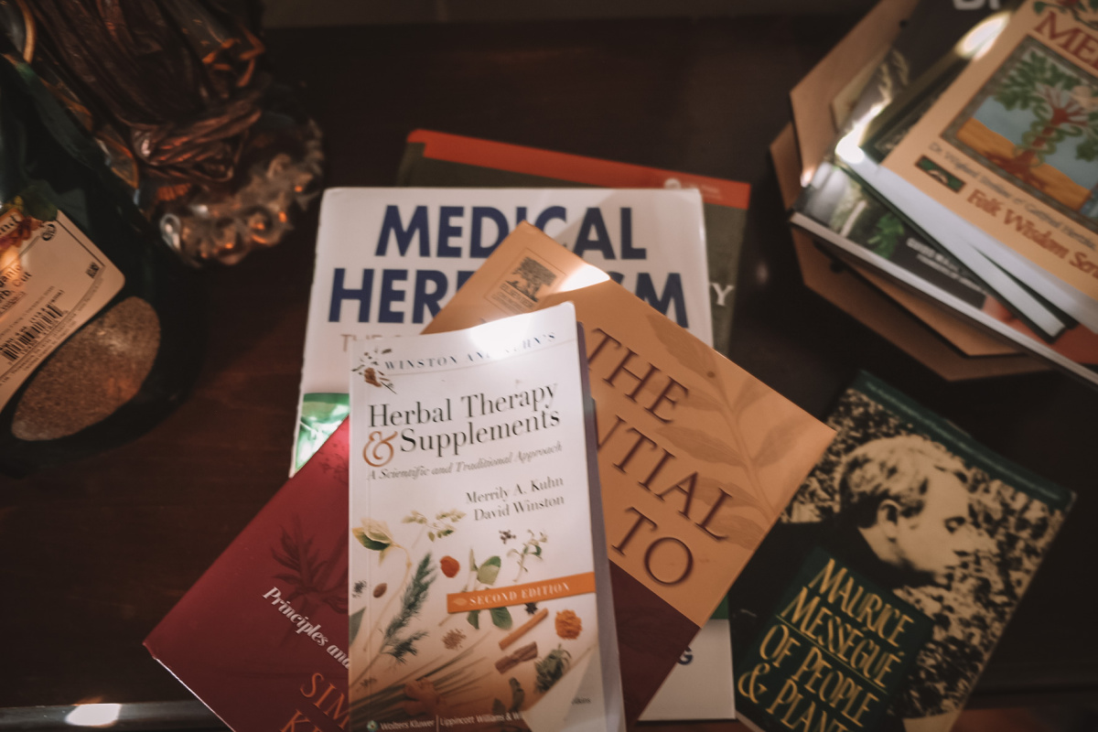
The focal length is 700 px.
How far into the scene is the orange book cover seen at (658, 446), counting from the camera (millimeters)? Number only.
302
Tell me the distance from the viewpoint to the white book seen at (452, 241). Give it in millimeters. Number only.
395
